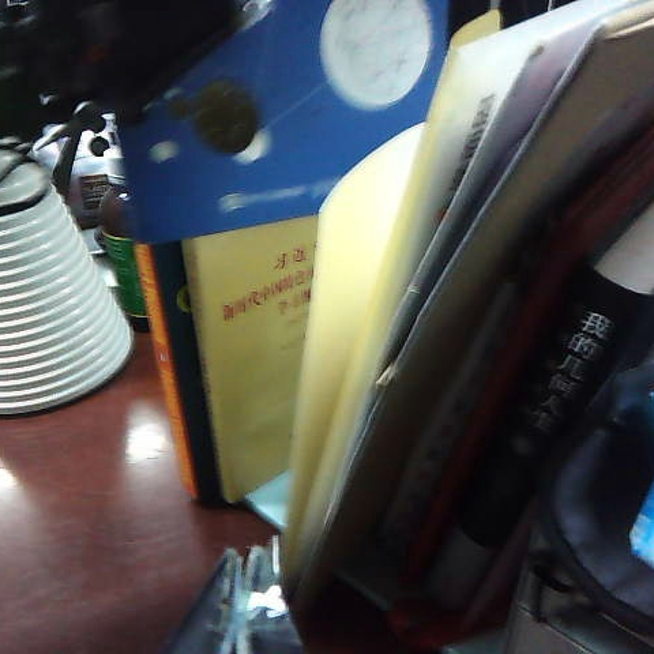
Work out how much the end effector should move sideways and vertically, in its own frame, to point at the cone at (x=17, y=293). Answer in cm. left: 21.8, down: 15.2
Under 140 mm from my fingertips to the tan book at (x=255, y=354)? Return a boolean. False
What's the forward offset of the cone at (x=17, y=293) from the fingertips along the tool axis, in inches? 14.3
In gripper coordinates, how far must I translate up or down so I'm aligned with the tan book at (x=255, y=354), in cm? down: 13.6
